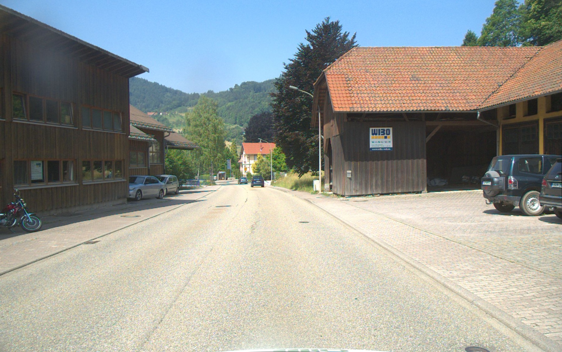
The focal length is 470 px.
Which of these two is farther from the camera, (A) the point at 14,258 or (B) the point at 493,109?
(B) the point at 493,109

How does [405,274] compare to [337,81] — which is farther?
[337,81]

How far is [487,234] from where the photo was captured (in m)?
11.2

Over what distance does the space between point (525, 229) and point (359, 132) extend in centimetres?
1563

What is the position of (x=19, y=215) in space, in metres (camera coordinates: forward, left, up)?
(14.89, 8.38, -1.28)

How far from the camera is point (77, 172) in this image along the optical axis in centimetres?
2137

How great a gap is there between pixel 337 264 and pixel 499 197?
30.4 feet

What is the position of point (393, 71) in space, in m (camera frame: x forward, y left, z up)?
(28.55, -6.54, 5.85)

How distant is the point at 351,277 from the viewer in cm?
706

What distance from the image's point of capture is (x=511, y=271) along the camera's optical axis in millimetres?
6976

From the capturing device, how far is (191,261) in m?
8.34

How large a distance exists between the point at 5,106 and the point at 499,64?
27.0 m

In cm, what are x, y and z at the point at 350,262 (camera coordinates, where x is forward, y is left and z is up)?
(842, -115, -151)

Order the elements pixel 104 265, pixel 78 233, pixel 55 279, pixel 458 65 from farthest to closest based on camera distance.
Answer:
pixel 458 65
pixel 78 233
pixel 104 265
pixel 55 279

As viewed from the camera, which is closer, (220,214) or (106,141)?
(220,214)

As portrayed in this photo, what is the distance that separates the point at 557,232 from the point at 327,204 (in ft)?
44.2

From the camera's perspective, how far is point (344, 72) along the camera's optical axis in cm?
2834

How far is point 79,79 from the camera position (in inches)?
843

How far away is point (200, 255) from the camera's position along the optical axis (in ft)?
29.3

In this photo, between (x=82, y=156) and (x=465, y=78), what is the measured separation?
2165cm

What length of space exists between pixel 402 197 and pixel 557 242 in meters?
16.2

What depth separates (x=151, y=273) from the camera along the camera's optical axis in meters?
7.36

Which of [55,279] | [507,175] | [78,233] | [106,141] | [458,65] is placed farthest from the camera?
[458,65]
